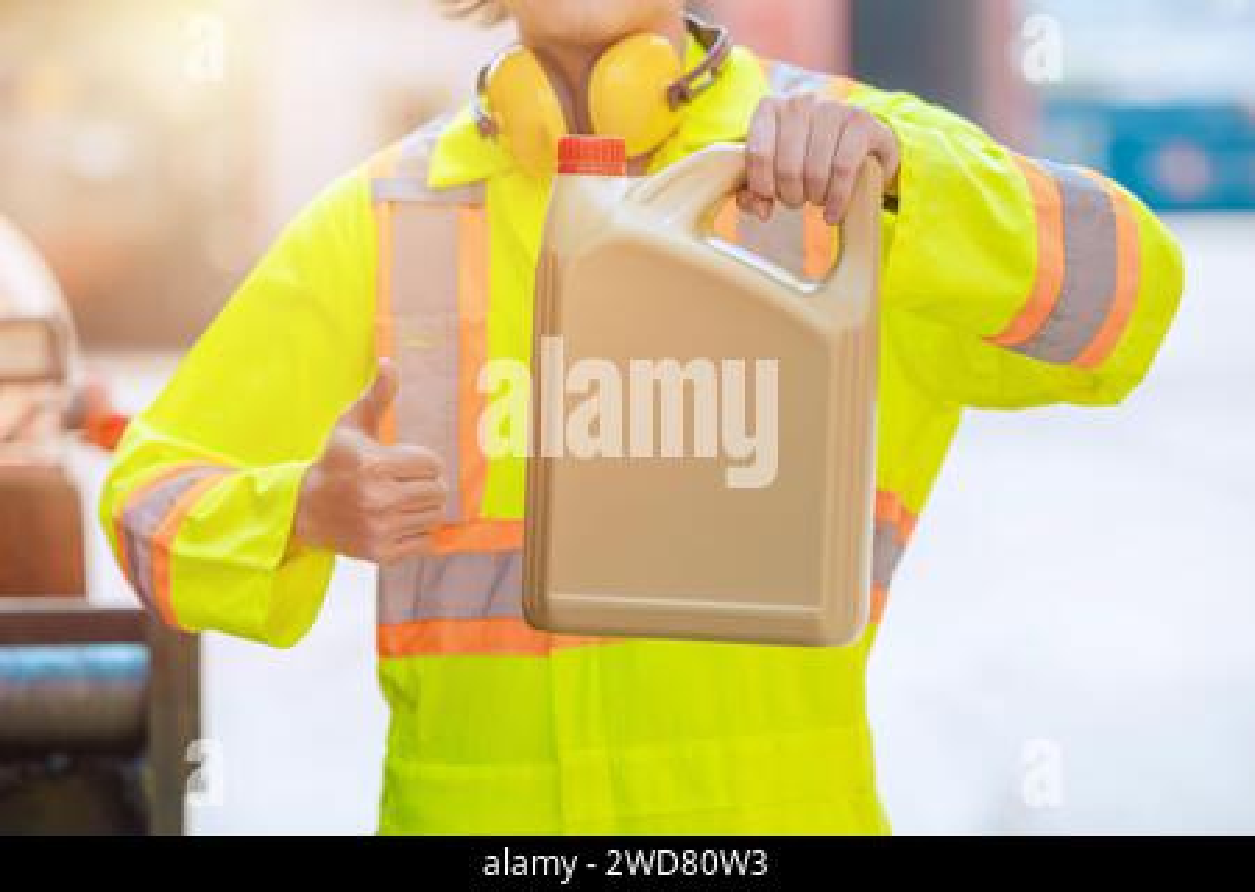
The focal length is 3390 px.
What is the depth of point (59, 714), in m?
2.474
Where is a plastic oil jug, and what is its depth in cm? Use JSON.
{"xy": [698, 416], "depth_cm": 182.6}
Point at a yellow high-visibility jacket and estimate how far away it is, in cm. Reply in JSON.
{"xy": [628, 706], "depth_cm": 204.3}
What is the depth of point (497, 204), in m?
2.076
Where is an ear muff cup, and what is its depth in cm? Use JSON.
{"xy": [525, 110], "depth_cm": 201.0}
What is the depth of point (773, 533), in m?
1.827
